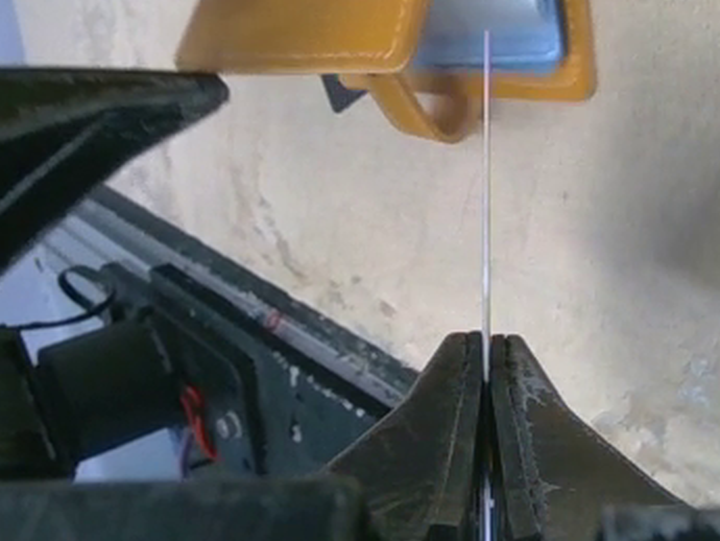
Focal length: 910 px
### Which one is more distant from the lens: the surface at [316, 368] or the surface at [203, 368]?
surface at [203, 368]

### Which one is more distant from the lens: the surface at [178, 341] or the surface at [549, 57]?
surface at [178, 341]

### For this image, determine the depth of the surface at [178, 345]. [cm] Round it. Leave out the unit.
49

### how far away is the surface at [155, 299] from the camera in this shot
[cm] Round it. Leave out the unit.
51

### Need depth of the surface at [159, 322] from the camera. [cm] Round it. Leave out the unit.
50

